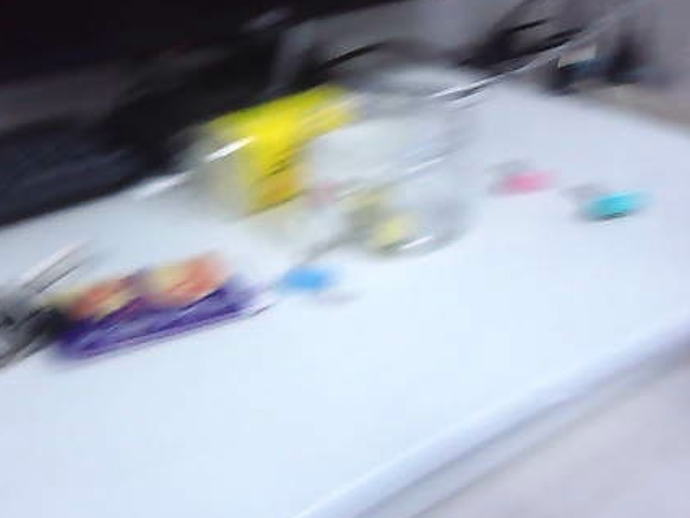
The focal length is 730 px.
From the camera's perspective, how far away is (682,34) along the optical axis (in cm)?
79.3

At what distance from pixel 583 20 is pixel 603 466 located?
0.602 m

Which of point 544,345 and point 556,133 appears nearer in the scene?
point 544,345

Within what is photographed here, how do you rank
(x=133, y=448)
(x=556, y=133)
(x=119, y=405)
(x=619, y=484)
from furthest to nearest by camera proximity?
1. (x=556, y=133)
2. (x=619, y=484)
3. (x=119, y=405)
4. (x=133, y=448)

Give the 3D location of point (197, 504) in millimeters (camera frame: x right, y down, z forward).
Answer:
(-55, 91, 269)

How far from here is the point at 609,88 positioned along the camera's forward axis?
0.739 metres

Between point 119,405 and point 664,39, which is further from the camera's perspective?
point 664,39

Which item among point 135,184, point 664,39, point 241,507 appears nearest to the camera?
point 241,507

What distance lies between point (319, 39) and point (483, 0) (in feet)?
0.703

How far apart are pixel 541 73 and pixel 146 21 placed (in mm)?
409

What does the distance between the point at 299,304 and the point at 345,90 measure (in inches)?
14.13

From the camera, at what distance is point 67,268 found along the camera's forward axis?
16.65 inches

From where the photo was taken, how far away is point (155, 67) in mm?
622

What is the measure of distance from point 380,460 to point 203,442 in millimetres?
73

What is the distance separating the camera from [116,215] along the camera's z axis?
49.0cm

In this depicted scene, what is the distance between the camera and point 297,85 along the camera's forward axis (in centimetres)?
67.8

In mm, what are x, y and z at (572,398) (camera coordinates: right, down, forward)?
(103, 63, 338)

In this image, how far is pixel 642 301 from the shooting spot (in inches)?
14.71

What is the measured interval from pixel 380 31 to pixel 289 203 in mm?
334

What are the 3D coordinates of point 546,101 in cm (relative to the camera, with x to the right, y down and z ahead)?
(17.1, -13.4, 64.0)

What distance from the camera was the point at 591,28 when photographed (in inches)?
31.57

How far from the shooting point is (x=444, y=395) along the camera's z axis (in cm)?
31.7

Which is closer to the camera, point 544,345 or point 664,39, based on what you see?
point 544,345
